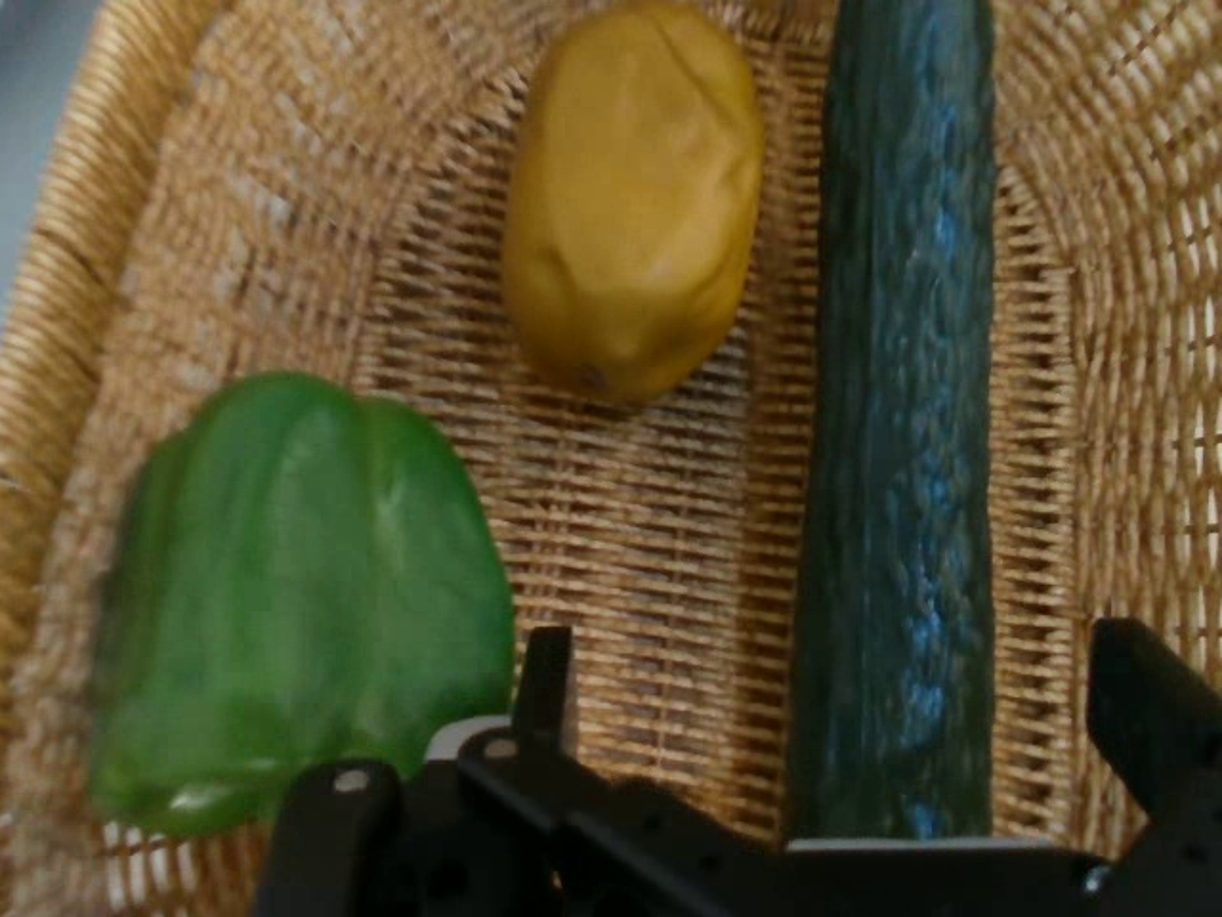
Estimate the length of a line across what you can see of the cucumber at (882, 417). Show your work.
Physical span ≈ 3.4 cm
Edges: (815, 416), (987, 421)
Apparent span = sqrt((987 - 815)^2 + (421 - 416)^2) = 172 px
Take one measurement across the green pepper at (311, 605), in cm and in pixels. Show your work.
Physical span ≈ 7.2 cm
Edges: (100, 605), (512, 605)
Apparent span = 512 - 100 = 412 px
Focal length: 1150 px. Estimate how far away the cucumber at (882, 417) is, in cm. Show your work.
Depth = focal length * physical span / apparent span = 1150 * 3.4 / 172 = 22.7 cm
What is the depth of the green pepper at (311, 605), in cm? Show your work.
Depth = focal length * physical span / apparent span = 1150 * 7.2 / 412 = 20.1 cm
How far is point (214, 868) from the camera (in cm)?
23.2
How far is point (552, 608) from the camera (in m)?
0.262
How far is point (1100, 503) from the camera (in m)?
0.268
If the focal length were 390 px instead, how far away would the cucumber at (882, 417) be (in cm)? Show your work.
Depth = focal length * physical span / apparent span = 390 * 3.4 / 172 = 7.7 cm
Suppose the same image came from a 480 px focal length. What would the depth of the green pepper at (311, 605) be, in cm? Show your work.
Depth = focal length * physical span / apparent span = 480 * 7.2 / 412 = 8.4 cm
